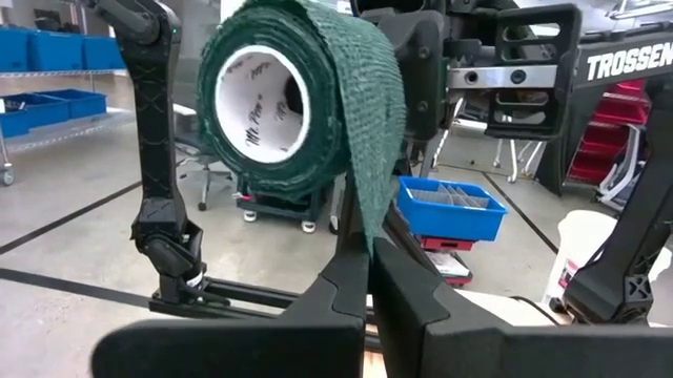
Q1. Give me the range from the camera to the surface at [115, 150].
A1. 345.5 centimeters.

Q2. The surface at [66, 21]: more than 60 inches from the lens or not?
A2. Yes.

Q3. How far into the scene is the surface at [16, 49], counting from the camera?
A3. 247.0 centimeters.

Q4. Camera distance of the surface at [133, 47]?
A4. 35.3 centimeters.

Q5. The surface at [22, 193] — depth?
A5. 241.5 centimeters.

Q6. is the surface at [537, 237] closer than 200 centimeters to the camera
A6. No.

